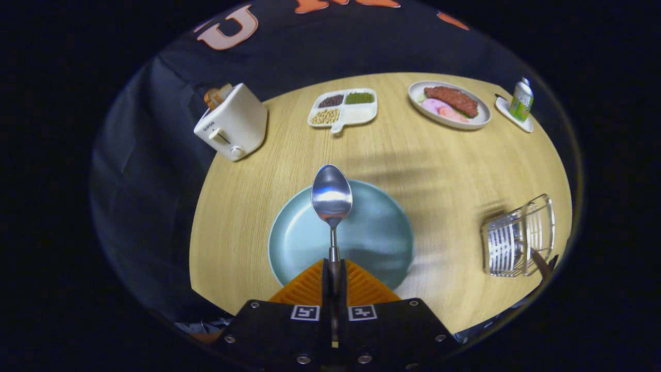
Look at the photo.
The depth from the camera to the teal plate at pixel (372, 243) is 8.7 inches.
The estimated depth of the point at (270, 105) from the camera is 20.7 inches.
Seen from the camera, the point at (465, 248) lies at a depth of 7.0 inches.
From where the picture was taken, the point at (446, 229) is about 7.9 inches away.
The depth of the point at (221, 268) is 11.5 inches.
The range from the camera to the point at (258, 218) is 12.3 inches.
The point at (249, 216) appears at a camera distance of 12.6 inches.
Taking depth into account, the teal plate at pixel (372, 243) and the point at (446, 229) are 4.5 inches apart.
